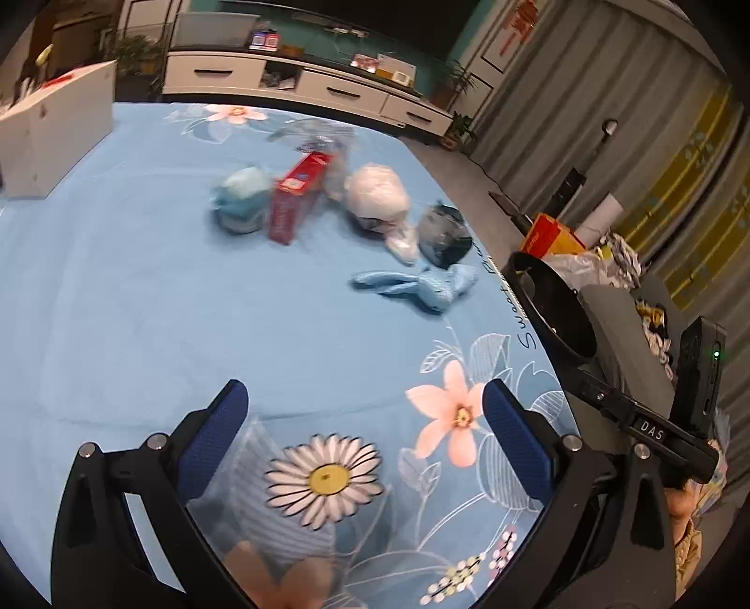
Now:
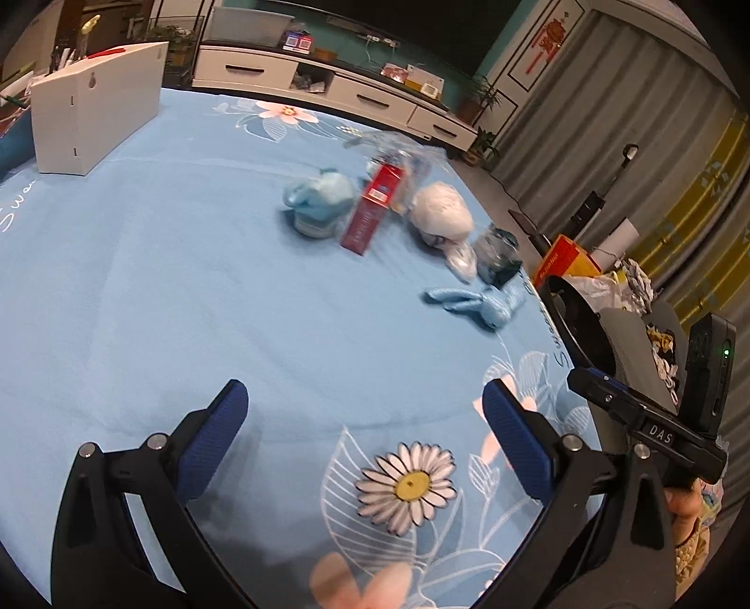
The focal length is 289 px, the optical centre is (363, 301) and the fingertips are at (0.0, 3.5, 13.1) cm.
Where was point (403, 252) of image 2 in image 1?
[336, 239]
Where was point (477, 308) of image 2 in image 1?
[414, 290]
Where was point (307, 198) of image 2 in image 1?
[221, 195]
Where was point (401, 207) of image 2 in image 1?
[336, 193]
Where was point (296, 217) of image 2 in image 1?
[221, 215]
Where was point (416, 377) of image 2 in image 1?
[336, 366]
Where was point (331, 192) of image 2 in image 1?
[243, 187]
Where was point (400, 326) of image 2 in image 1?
[322, 315]
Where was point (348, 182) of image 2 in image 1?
[262, 175]
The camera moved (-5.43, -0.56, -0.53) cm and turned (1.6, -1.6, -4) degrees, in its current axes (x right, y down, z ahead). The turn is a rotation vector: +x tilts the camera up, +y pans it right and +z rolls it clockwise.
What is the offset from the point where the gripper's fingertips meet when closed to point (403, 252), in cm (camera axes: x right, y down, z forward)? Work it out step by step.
In image 1: (336, 239)
Lens distortion: small
Without the rotation = (336, 239) rotated by (-1.6, 1.6, 4) degrees = (348, 246)
Parallax in x = 348 − 403 = -55 px
Pixels from centre = 348 − 363 = -15 px
Depth = (focal length × move right − pixels from centre × move ahead) ÷ parallax = (289 × (-5.43) − (-15) × (-0.53)) ÷ (-55) = (-1569.27 − 7.95) ÷ (-55) = -1577.22 ÷ (-55) = 28.7 cm
Right of the camera = (x − centre x) × depth ÷ focal length = (403 − 363) × 28.7 ÷ 289 = 4.0 cm
Down from the camera = (y − centre y) × depth ÷ focal length = (252 − 301) × 28.7 ÷ 289 = -4.9 cm
From the fingertips = (right, down, depth) − fingertips = (4.0, -4.9, 28.7) − (0.0, 3.5, 13.1) = (4.0, -8.4, 15.6) cm
Between the fingers? no
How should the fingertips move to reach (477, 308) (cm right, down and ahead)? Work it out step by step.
In image 1: (414, 290)
Lens distortion: too large to triangulate
Estimated depth ≈ 25.5 cm
Right of the camera ≈ 10.7 cm
Down from the camera ≈ 0.6 cm
From the fingertips = (right, down, depth) − fingertips = (10.7, 0.6, 25.5) − (0.0, 3.5, 13.1) = (10.7, -2.9, 12.4) cm
Between the fingers? no
